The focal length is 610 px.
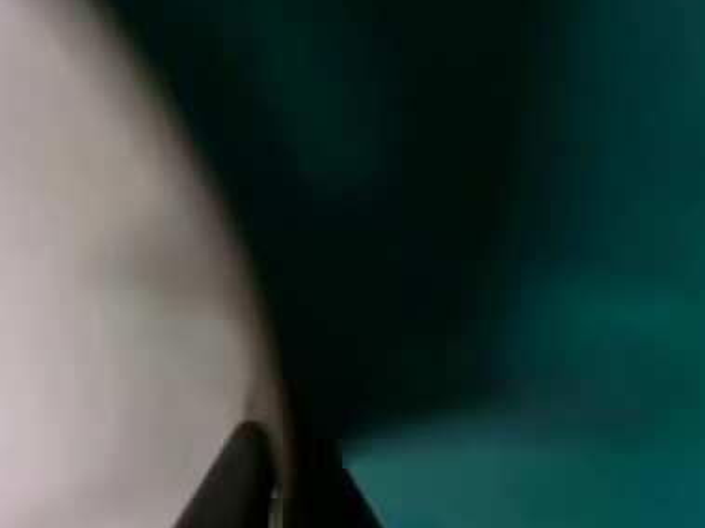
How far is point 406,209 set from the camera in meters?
0.080

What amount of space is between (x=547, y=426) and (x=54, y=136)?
3.23 inches

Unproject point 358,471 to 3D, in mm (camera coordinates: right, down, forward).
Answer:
(1, 34, 101)

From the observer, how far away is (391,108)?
0.074 metres

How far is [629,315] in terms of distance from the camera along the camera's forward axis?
0.265 ft

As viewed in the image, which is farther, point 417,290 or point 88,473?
point 88,473

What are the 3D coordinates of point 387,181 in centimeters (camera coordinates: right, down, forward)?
(0.4, -1.1, 7.8)

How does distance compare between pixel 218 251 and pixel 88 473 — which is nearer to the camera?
pixel 218 251

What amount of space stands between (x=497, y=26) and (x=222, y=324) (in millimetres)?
56

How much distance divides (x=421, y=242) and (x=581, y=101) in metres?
0.025

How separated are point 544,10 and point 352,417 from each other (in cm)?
6.3

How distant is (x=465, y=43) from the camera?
2.73 inches

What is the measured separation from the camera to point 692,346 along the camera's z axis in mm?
81

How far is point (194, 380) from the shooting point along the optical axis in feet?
0.319

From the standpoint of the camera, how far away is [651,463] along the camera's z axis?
0.091m

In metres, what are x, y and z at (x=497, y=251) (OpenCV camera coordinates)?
(0.018, -0.002, 0.080)

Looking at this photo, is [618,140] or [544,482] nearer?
[618,140]

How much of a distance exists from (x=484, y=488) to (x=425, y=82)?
0.208 ft

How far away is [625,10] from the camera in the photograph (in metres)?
0.065

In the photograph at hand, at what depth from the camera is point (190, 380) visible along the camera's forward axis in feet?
0.320

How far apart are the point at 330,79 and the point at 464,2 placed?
17 mm
